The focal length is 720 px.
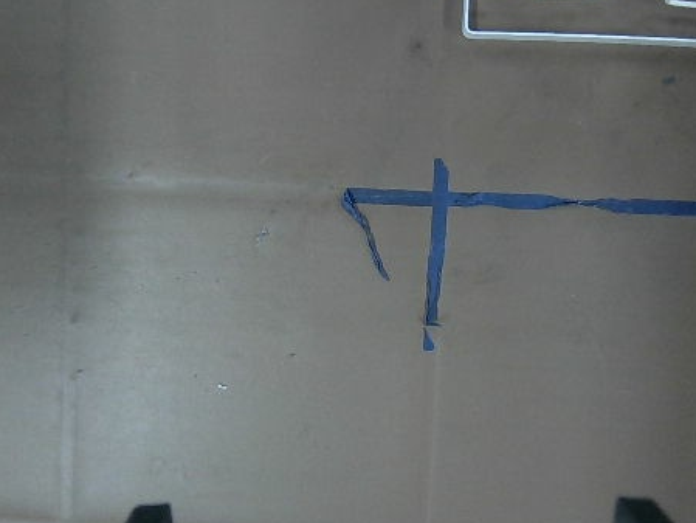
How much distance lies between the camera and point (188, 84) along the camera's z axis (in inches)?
18.79

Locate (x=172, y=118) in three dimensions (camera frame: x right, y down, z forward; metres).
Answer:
(-0.118, -0.096, 0.479)

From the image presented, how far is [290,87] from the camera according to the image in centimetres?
47.5

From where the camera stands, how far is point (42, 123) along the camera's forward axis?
482 mm

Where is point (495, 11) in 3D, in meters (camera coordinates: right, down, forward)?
(0.096, -0.163, 0.466)

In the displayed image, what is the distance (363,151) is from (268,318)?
130 millimetres

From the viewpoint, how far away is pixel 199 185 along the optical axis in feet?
1.58

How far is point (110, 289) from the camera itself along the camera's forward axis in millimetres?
491

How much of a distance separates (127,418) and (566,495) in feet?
1.01

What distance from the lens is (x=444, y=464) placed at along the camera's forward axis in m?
0.49

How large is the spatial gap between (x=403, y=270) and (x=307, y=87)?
0.14 meters

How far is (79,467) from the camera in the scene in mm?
503

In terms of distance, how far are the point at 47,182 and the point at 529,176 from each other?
1.065 feet

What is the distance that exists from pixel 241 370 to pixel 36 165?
7.75 inches

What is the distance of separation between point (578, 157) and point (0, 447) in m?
0.45

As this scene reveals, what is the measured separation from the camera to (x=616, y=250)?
0.48 metres

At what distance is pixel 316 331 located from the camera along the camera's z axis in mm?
489

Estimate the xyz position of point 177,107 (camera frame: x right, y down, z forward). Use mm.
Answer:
(-114, -103, 479)
